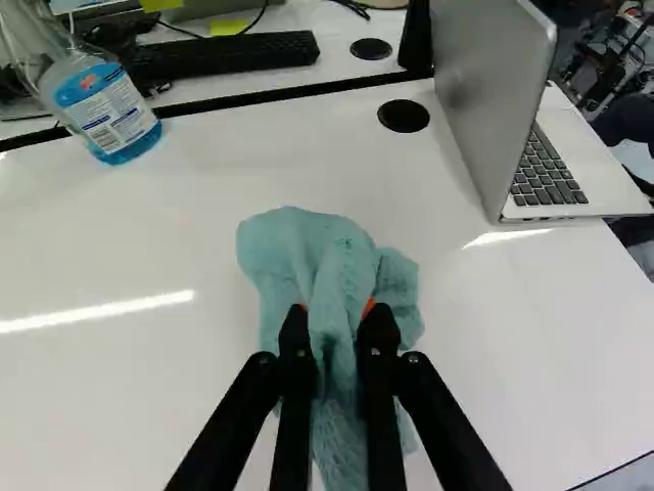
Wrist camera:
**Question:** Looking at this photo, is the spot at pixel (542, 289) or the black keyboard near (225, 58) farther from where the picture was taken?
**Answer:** black keyboard near (225, 58)

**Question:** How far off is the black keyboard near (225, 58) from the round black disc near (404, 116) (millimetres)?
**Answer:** 352

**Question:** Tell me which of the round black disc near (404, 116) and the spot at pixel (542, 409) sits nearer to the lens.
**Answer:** spot at pixel (542, 409)

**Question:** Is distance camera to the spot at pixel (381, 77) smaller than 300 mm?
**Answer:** No

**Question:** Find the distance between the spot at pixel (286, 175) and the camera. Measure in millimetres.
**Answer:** 359

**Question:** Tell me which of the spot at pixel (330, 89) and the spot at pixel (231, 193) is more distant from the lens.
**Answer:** spot at pixel (330, 89)

